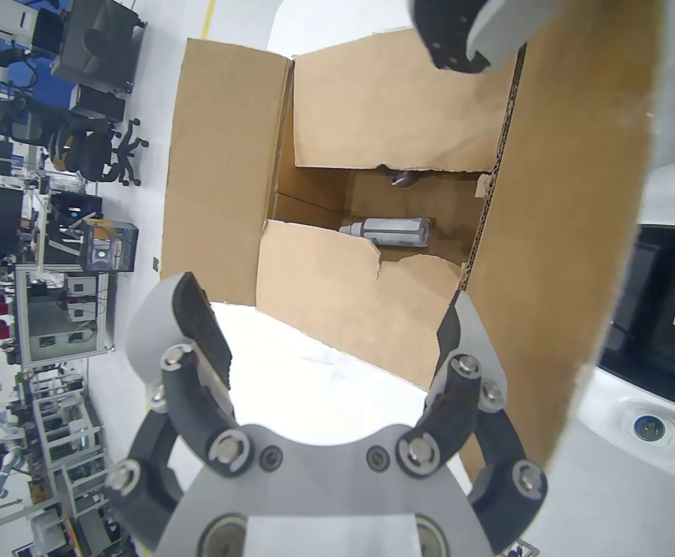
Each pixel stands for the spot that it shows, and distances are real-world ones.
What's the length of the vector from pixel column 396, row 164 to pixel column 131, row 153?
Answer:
Looks like 3.21 meters.
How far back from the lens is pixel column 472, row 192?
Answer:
Close to 0.32 meters.
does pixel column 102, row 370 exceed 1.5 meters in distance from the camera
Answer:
Yes
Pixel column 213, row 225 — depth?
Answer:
Roughly 0.32 meters.
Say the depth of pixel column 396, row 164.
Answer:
About 0.23 meters.
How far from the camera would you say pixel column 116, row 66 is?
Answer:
2.42 meters.
